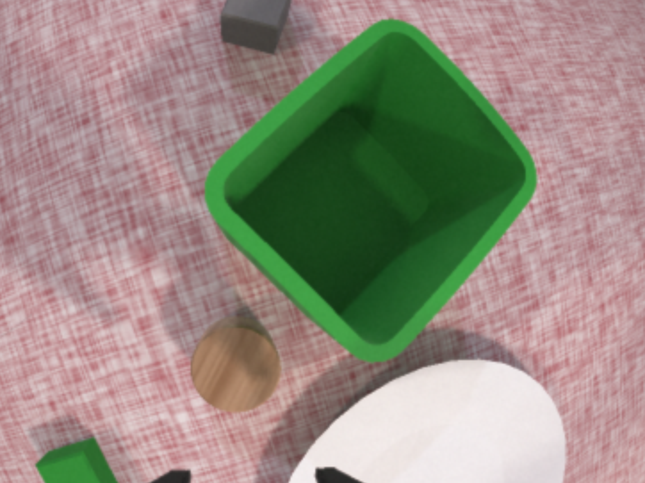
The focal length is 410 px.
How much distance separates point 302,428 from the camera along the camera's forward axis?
0.659ft

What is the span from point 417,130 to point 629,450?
31.6cm

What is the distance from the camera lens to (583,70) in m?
0.254

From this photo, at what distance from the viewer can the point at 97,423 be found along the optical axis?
179 mm

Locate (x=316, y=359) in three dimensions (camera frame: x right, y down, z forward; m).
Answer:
(-0.003, 0.059, 0.204)

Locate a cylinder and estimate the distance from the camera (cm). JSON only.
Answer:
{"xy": [236, 364], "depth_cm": 16.5}

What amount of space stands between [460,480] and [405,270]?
14.9 cm

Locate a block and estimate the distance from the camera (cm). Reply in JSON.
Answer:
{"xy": [79, 480], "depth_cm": 15.6}

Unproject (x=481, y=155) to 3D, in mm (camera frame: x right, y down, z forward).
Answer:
(63, -35, 154)

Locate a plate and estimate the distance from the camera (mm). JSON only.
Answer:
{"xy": [448, 464], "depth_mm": 213}

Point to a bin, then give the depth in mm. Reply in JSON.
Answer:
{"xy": [373, 189], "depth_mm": 211}

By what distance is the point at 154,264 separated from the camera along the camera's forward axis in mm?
191

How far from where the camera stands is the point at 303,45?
0.696 ft

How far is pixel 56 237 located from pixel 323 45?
0.577 ft

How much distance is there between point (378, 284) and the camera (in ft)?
0.587

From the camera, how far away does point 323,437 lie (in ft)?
0.600

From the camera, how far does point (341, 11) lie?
0.715ft
